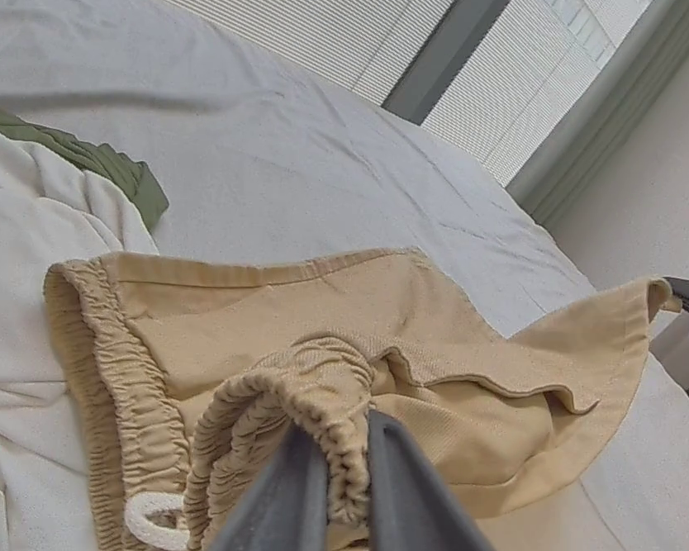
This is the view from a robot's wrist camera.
| depth of point (271, 383) (meters) | 0.085 |
| point (271, 383) / point (316, 182) distance (meters) | 0.504 |
| point (469, 144) or point (65, 116) in front | point (65, 116) |
